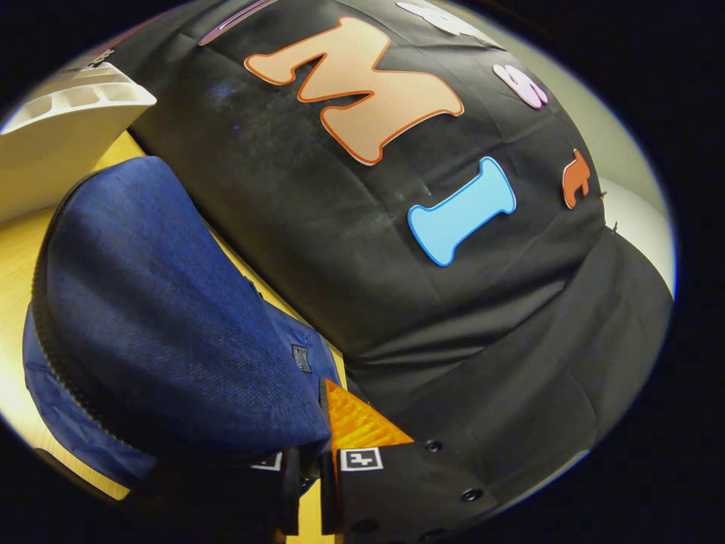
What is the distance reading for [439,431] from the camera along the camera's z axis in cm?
58.5

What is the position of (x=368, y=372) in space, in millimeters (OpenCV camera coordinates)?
(30, 332, 658)

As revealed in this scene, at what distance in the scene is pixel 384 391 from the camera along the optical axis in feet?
2.294

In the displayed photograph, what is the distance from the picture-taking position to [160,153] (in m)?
0.324

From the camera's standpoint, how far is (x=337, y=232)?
467 mm

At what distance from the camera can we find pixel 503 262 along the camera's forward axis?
1.861ft

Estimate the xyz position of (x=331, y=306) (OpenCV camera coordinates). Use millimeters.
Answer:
(-68, 89, 541)

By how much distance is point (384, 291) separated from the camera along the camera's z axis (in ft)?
1.771

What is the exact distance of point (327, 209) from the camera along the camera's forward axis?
444 millimetres

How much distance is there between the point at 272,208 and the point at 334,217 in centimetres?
12.2

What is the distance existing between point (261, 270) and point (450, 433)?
781 mm

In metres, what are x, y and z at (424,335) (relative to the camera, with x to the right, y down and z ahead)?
(0.173, 0.188, 0.617)

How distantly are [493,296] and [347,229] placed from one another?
45.7 cm

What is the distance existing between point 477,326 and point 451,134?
22.32 inches

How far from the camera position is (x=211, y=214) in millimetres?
411

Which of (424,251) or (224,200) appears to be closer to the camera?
(224,200)

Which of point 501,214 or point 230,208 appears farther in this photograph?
point 501,214

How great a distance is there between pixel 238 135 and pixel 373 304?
503 mm

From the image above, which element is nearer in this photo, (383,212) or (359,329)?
(383,212)

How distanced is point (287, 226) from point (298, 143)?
18.6 cm

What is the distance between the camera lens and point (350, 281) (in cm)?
51.8
